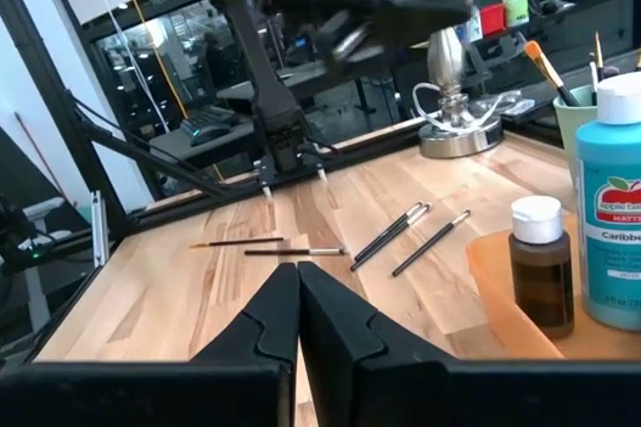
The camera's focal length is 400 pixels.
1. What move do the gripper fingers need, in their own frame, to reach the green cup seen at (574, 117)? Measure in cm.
27.5 cm to the right, then 0.7 cm up, then 27.2 cm forward.
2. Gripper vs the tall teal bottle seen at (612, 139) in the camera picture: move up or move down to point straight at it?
Up.
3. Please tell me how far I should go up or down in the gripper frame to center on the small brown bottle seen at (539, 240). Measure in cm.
5.0 cm down.
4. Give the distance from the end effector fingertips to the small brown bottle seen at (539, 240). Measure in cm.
About 21.2 cm.
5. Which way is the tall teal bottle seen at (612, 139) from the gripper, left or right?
Right.
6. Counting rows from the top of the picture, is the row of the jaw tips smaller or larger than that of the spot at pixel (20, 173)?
Larger.
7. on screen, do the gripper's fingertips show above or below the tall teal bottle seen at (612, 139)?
Below.
